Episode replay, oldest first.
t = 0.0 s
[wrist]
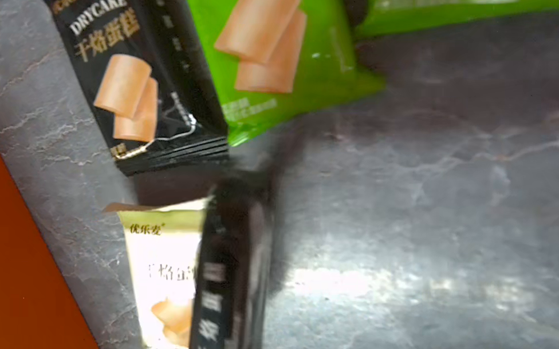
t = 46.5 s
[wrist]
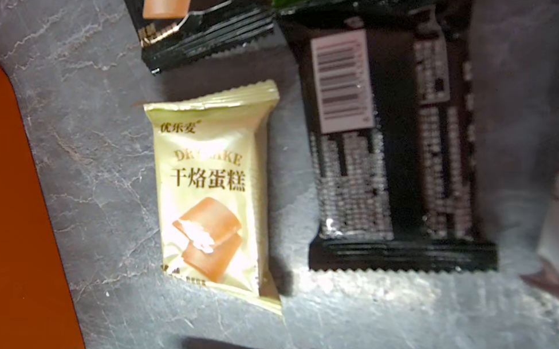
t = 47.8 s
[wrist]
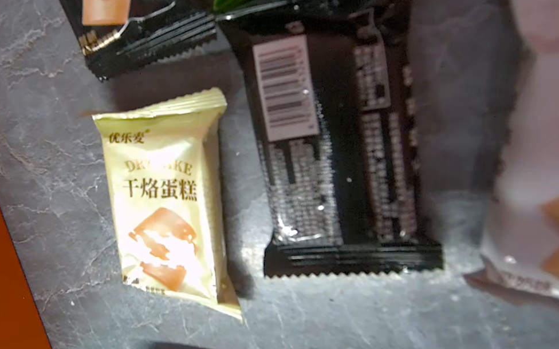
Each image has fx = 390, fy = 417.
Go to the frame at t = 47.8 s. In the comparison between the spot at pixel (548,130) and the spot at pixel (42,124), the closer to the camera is the spot at pixel (548,130).
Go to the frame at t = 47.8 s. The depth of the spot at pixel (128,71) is 13.5cm.
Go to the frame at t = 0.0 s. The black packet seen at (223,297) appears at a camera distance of 12.1cm.
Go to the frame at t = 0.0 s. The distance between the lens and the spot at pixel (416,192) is 14.1cm.
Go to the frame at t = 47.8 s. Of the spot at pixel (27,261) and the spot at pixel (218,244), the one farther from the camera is the spot at pixel (27,261).
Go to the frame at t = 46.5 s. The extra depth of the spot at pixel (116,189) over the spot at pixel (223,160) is 3.6cm.
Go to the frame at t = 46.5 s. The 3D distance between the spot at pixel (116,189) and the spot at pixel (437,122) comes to 13.4cm.
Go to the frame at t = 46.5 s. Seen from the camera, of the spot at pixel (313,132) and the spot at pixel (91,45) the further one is the spot at pixel (91,45).
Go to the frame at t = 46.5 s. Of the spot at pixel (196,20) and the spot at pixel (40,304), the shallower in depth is the spot at pixel (196,20).
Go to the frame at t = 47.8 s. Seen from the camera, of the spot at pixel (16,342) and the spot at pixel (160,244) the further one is the spot at pixel (16,342).
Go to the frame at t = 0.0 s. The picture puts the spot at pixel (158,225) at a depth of 15.2cm.
